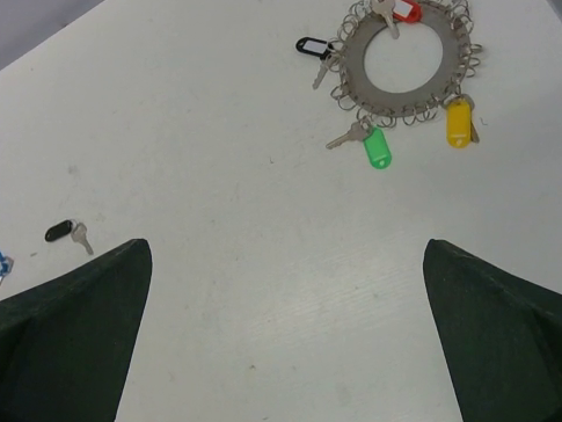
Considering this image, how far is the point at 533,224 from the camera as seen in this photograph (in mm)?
398

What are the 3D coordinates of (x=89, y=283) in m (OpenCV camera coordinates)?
(-0.043, 0.016, 0.105)

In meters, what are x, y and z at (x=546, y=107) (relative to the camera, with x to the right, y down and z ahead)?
(0.248, -0.097, 0.411)

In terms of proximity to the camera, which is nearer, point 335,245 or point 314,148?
point 335,245

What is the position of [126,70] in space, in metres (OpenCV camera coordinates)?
(-0.221, -0.202, 0.650)

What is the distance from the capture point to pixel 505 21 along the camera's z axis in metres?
0.441

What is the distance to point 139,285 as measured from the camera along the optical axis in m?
0.139

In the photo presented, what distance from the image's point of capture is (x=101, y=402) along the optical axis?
11.2 cm

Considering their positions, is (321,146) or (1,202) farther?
(1,202)

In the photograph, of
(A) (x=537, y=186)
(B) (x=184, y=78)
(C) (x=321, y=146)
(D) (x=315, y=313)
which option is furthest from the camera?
(B) (x=184, y=78)

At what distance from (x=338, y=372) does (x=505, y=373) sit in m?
0.373

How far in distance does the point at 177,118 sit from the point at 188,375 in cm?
31.2

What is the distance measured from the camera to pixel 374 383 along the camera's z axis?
1.410 feet

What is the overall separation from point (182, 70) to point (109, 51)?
14.9cm

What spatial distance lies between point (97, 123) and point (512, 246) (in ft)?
1.817

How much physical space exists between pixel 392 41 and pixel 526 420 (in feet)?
1.539

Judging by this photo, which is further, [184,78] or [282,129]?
[184,78]

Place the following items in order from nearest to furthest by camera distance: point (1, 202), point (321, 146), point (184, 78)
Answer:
point (321, 146) < point (184, 78) < point (1, 202)

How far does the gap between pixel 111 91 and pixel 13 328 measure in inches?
25.12

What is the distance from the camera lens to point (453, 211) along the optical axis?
429 mm

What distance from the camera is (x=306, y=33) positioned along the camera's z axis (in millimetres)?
537

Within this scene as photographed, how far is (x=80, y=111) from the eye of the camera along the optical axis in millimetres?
672

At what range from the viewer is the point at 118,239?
1.943 ft
